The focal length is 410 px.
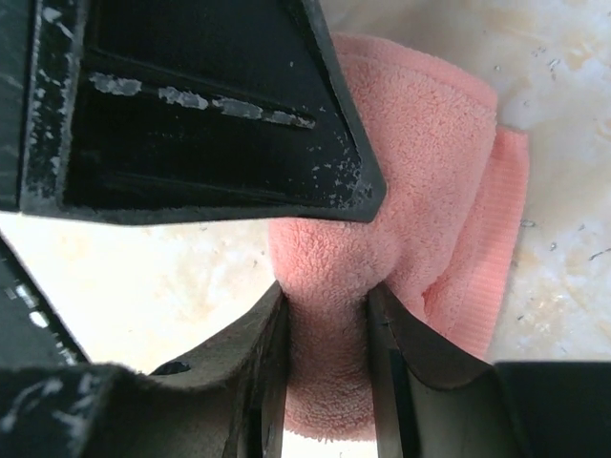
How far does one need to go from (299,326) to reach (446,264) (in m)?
0.056

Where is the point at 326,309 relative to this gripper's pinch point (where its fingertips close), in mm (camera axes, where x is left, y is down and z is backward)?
(4, 3, 22)

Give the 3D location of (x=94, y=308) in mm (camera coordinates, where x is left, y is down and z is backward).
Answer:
(113, 43, -234)

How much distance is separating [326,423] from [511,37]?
5.97 inches

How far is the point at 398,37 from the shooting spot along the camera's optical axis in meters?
0.160

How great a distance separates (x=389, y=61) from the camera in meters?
0.116

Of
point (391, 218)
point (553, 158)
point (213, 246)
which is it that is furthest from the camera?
point (213, 246)

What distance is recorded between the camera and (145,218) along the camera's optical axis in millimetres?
80

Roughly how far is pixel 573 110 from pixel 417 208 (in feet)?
0.242

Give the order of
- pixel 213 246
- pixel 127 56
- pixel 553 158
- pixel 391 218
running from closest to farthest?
pixel 127 56
pixel 391 218
pixel 553 158
pixel 213 246

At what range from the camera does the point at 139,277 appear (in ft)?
0.723

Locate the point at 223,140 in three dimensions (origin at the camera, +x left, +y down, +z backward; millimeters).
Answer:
(17, -18, -88)

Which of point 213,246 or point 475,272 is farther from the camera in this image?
point 213,246

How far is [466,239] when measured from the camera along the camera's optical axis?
0.153 metres

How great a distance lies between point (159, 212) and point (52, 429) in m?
0.054

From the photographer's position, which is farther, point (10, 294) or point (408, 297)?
point (10, 294)

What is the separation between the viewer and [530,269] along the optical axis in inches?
5.92

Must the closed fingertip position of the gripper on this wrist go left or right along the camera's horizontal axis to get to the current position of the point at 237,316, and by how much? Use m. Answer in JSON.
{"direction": "left", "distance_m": 0.043}

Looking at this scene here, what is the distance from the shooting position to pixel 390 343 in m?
0.088

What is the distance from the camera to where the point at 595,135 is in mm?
138

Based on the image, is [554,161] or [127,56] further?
[554,161]

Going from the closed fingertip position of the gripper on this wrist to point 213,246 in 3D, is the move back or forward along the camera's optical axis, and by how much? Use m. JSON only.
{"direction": "forward", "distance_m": 0.054}

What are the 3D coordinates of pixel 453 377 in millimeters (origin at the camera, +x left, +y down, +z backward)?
(-24, 24, -64)

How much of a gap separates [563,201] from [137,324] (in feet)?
0.684

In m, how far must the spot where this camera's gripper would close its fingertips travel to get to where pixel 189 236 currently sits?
0.090

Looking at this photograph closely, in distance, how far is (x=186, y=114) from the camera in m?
0.082

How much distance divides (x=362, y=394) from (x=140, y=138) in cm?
10.0
